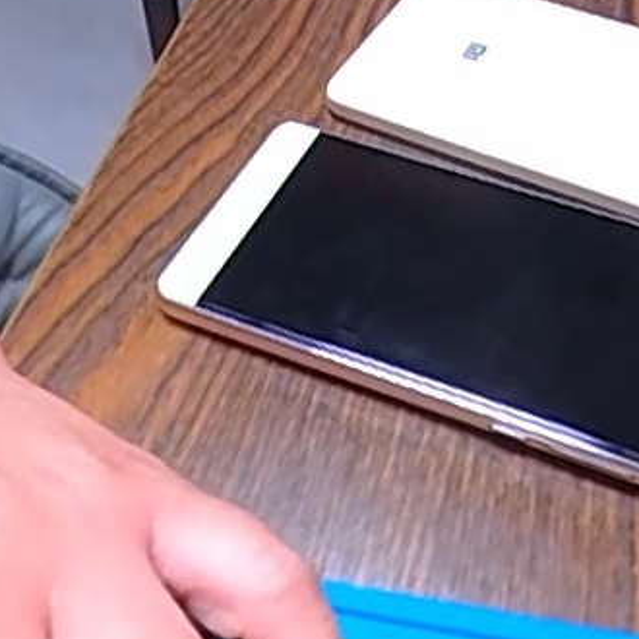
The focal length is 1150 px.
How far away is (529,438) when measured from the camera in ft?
0.83

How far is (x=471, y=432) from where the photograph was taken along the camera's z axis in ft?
0.85

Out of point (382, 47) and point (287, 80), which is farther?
point (382, 47)

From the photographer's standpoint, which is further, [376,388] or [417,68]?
[417,68]

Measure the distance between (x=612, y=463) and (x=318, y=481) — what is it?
64 mm

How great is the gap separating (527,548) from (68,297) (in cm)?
12.9

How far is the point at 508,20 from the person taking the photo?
14.35 inches

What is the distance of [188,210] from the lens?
0.31 metres

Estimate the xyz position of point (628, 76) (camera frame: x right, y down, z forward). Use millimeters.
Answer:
(99, -78, 356)

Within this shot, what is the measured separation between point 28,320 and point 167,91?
0.298 ft

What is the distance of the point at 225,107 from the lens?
33.6 centimetres

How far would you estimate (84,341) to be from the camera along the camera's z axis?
28.1 centimetres

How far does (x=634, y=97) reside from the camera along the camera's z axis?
1.180ft

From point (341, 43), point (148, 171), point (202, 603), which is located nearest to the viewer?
point (202, 603)

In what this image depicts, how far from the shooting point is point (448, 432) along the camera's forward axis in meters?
0.26

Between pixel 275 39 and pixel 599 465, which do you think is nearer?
pixel 599 465

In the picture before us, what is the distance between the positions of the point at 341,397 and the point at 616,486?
65 millimetres

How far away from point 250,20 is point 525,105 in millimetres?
99

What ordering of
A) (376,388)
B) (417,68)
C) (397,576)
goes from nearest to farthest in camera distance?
(397,576) → (376,388) → (417,68)

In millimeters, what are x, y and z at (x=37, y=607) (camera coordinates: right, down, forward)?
(-41, 42, 177)

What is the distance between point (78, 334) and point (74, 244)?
3.0cm

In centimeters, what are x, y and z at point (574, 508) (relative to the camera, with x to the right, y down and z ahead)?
(5.5, 4.1, 24.8)

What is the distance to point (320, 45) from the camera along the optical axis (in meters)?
0.35
